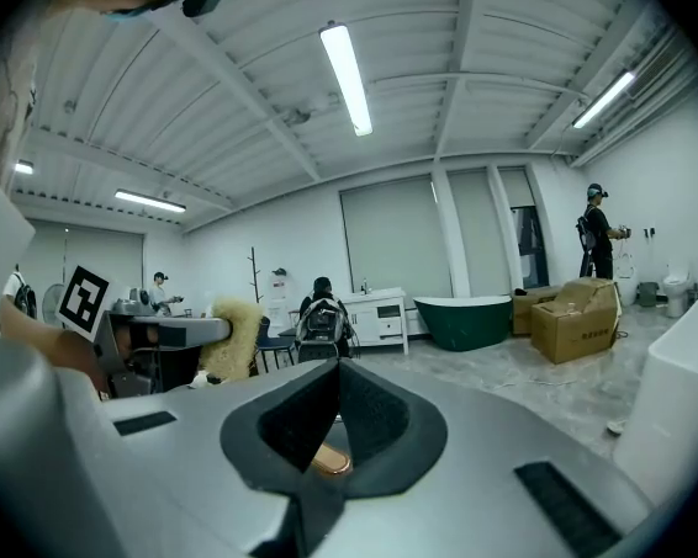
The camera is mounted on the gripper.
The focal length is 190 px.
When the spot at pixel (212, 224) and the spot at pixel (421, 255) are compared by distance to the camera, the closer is the spot at pixel (421, 255).
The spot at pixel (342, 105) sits 1.55 m from the camera.
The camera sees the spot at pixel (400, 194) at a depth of 2.79 m.
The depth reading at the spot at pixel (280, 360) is 2.42 m.
